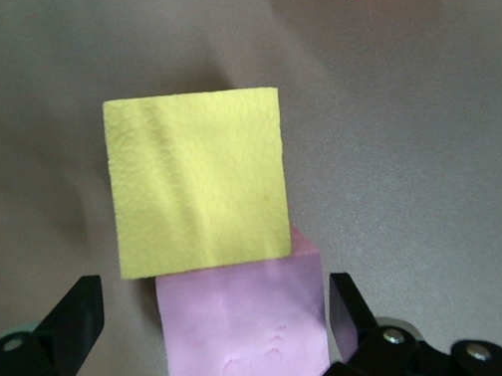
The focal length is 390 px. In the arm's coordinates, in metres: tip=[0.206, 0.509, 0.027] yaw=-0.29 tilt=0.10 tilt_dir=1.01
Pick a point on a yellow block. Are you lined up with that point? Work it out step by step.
Yellow block: at (195, 192)
Spot straight below the gripper: (217, 278)
Error right in the picture: about -0.005 m
Error up in the picture: about 0.042 m
Picture right, in the arm's axes = (cos(yaw), sin(yaw)) = (cos(-0.29), sin(-0.29)) = (0.958, -0.286)
Picture up, in the arm's axes = (-sin(yaw), cos(yaw)) = (0.286, 0.958)
Move = error right * picture right + error up * picture up = -0.005 * (0.958, -0.286) + 0.042 * (0.286, 0.958) = (0.007, 0.042) m
Target = tip + move = (0.206, 0.509) + (0.007, 0.042) = (0.213, 0.551) m
Distance to move = sqrt(0.007^2 + 0.042^2) = 0.043 m
Lined up (within 0.02 m)? 0.043 >= 0.02, so no
